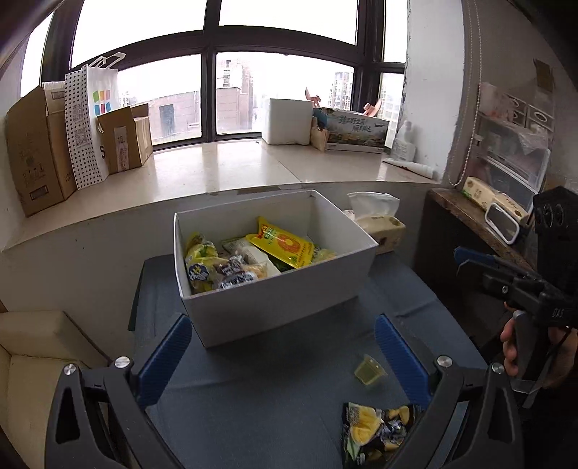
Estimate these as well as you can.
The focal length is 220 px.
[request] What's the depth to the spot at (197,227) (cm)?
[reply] 39.6 cm.
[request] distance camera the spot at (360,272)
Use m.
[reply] 0.346 m.
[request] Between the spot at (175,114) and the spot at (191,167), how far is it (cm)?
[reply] 43.1 cm.
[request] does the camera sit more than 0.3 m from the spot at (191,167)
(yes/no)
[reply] Yes.
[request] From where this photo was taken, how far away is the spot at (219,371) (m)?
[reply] 0.271 m.
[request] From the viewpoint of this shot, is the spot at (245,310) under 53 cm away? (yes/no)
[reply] Yes.
